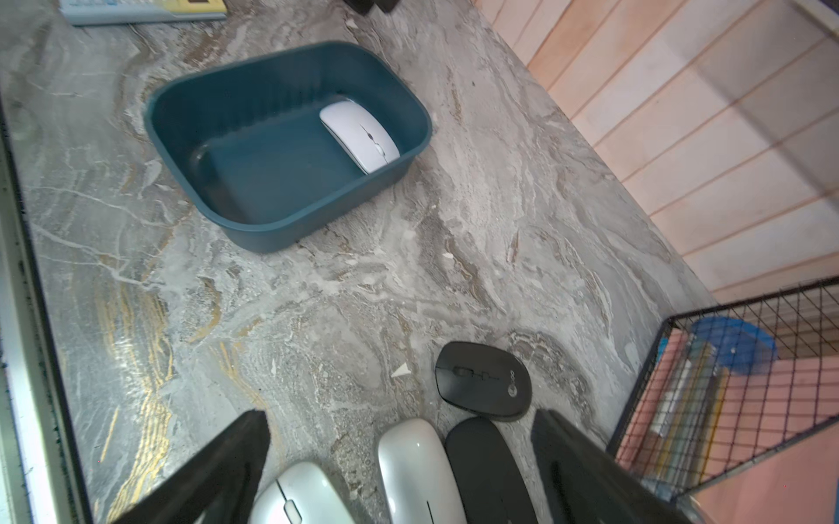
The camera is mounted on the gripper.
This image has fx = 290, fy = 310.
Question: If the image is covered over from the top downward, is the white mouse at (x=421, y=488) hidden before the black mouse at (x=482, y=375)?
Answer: no

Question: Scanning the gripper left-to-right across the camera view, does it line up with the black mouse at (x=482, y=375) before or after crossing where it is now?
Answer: after

